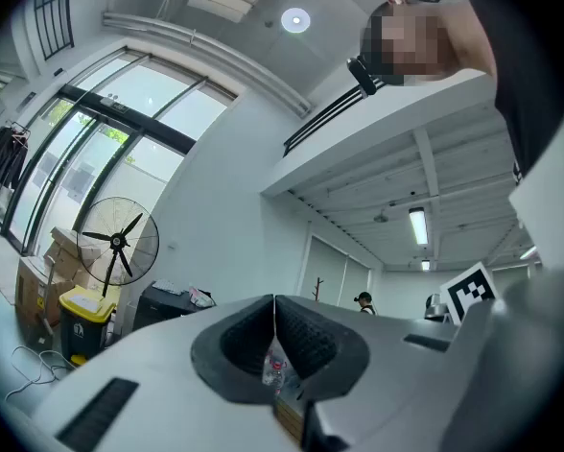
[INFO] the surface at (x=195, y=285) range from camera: 1.8 metres
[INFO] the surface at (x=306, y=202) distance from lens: 3.2 metres
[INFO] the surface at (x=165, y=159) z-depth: 2.0 metres
